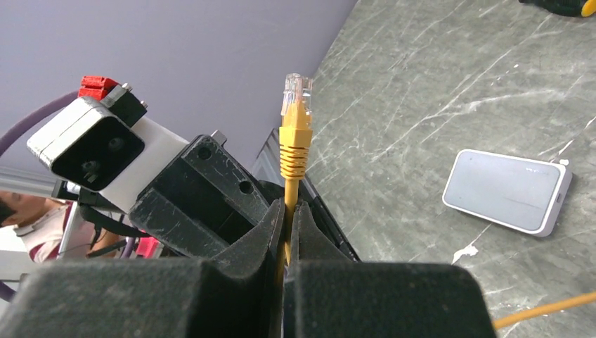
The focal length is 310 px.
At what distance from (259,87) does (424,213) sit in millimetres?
475

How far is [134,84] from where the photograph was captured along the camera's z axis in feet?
1.99

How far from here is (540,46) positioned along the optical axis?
337 millimetres

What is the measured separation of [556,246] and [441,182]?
134mm

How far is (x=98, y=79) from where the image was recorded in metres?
0.17

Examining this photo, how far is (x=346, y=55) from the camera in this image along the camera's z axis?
62.8 centimetres

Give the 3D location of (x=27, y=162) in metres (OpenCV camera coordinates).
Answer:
(-0.543, -0.011, 0.593)

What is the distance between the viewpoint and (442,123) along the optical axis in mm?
410

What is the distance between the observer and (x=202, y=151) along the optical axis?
18.5cm

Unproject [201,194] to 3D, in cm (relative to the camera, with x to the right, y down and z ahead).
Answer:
(-6.1, 1.6, 18.2)

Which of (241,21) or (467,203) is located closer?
(467,203)

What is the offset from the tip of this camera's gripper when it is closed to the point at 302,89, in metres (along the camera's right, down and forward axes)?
(0.005, -0.051, -0.025)

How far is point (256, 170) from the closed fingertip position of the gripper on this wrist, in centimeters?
67.1

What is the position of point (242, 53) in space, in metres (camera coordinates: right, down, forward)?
(-0.132, -0.245, 0.653)

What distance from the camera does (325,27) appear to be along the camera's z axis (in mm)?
681

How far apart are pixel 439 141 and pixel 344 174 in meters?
0.18

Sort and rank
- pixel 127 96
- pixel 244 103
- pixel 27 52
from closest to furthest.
pixel 127 96
pixel 27 52
pixel 244 103

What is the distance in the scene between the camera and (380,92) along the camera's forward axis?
52.0 cm

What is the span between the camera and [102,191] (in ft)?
0.56

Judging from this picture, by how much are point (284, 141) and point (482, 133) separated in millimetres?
326

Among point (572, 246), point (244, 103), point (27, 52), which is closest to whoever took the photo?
point (572, 246)

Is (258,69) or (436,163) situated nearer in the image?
(436,163)

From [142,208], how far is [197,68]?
0.54 metres

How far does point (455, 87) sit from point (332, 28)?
0.37 metres

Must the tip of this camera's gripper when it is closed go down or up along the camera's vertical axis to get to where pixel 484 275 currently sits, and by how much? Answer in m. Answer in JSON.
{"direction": "down", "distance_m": 0.096}

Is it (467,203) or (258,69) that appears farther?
(258,69)

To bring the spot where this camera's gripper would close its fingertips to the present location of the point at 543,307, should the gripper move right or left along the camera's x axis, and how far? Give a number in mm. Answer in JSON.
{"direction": "right", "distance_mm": 220}
